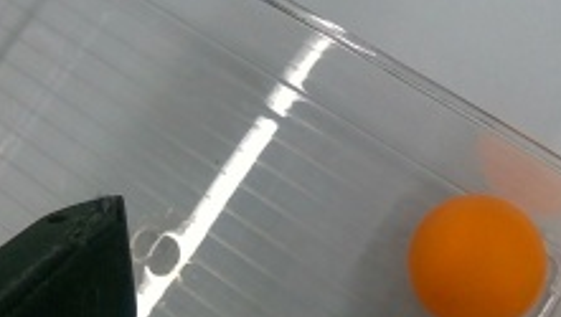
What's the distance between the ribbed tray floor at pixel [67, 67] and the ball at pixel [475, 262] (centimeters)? 17.7
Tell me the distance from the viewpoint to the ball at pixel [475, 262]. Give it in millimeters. 149
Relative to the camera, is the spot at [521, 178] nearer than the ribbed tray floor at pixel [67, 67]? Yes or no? yes
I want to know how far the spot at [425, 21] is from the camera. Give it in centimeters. 20.6
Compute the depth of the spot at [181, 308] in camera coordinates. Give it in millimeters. 204
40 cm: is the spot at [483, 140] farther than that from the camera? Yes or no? no
